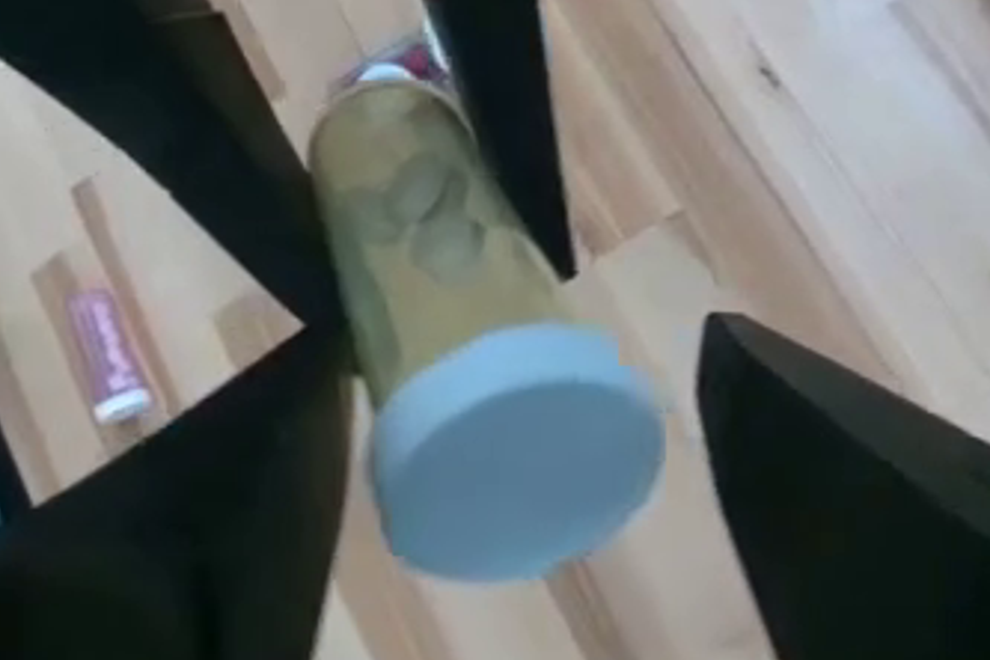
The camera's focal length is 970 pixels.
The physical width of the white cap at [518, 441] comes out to 2.7 cm.
